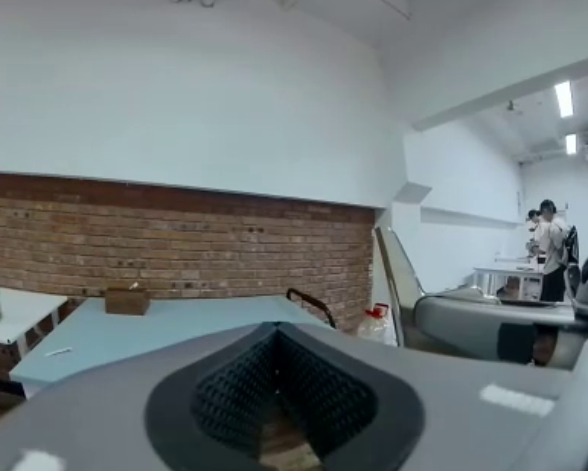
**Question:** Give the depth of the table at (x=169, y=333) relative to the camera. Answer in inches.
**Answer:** 33.3 in

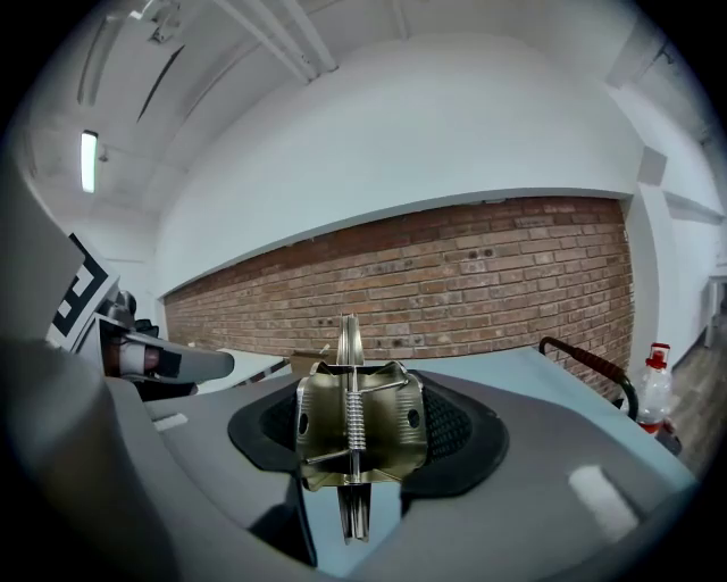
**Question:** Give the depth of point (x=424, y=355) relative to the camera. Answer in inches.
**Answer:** 28.6 in

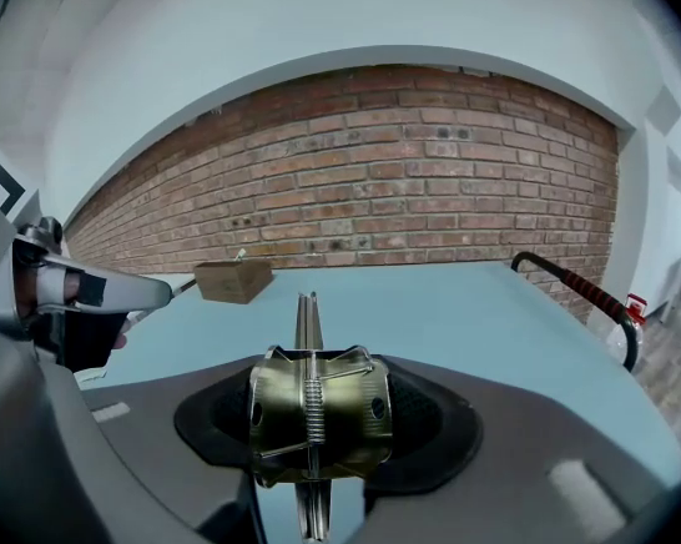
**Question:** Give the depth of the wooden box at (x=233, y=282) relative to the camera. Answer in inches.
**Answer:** 18.3 in

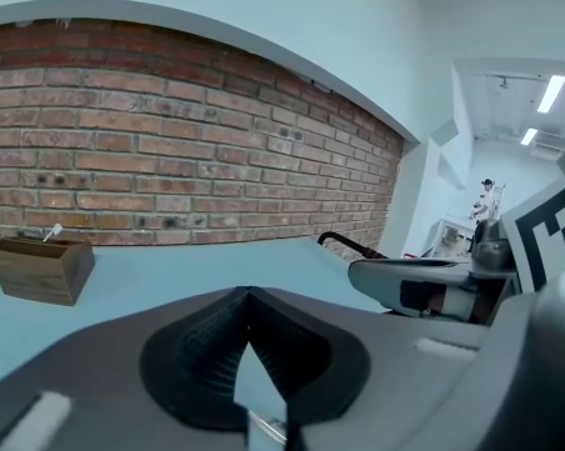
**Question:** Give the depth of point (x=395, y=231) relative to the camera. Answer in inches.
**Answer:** 55.3 in

